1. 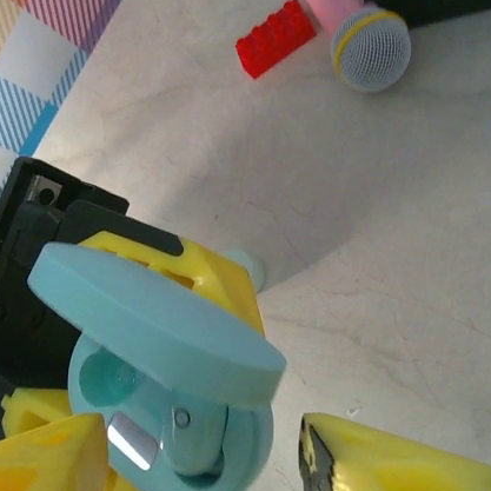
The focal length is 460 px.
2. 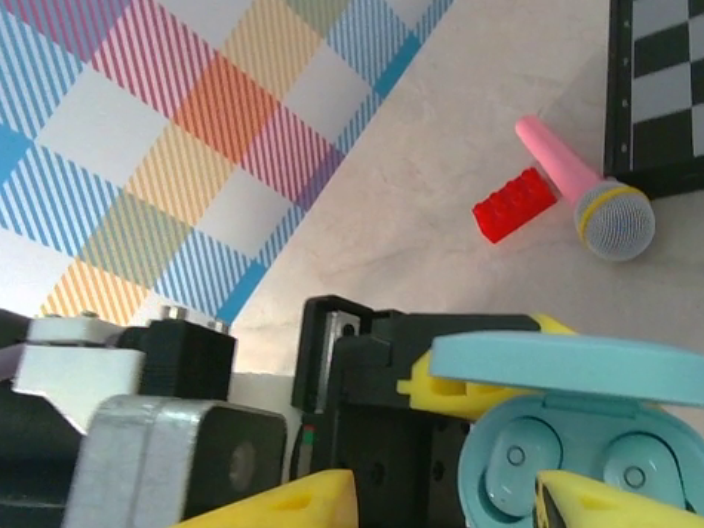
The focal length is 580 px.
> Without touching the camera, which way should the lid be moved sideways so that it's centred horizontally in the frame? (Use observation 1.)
Right.
